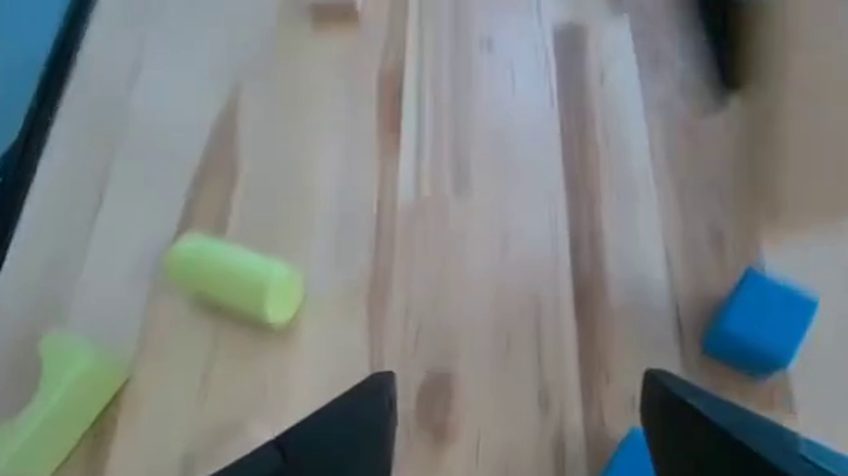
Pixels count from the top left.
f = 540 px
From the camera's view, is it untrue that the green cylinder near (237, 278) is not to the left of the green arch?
no
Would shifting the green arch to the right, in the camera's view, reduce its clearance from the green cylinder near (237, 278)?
yes
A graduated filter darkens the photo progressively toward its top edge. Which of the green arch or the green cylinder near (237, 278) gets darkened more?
the green cylinder
